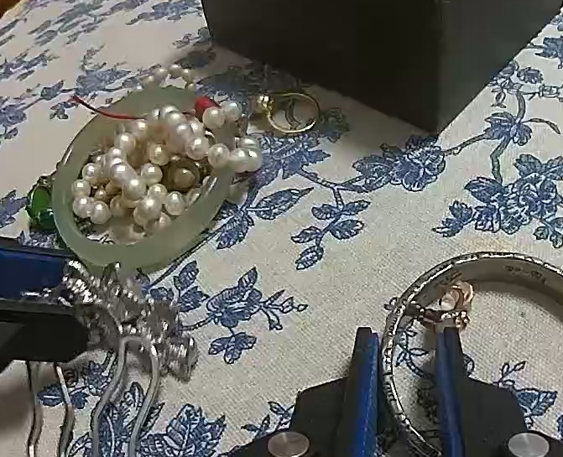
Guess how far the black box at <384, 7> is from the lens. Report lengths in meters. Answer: roughly 0.150 meters
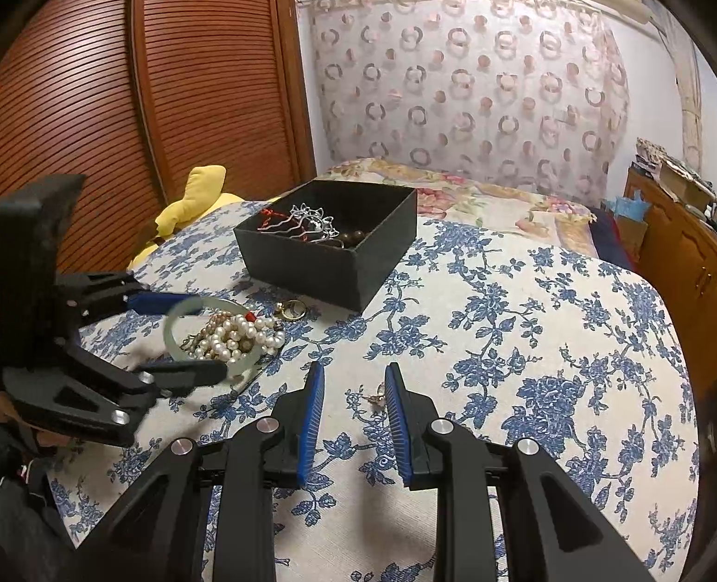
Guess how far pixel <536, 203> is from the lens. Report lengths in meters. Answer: roughly 1.053 meters
